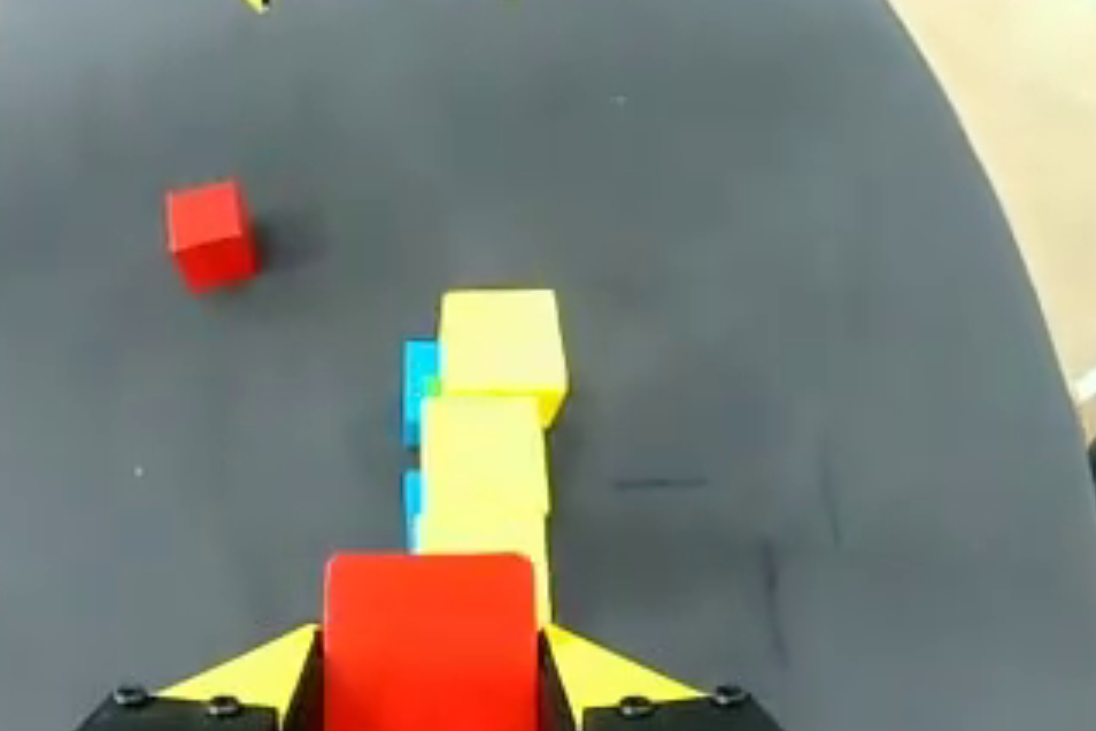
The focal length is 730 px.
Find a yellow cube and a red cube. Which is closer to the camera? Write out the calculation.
Yellow cube: at (498, 329), depth ≈ 18.9 cm
Red cube: at (208, 222), depth ≈ 27.5 cm
Comparison: 18.9 < 27.5
Answer: yellow cube
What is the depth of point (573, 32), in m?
0.379
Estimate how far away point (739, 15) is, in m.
0.400
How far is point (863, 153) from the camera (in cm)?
35.1
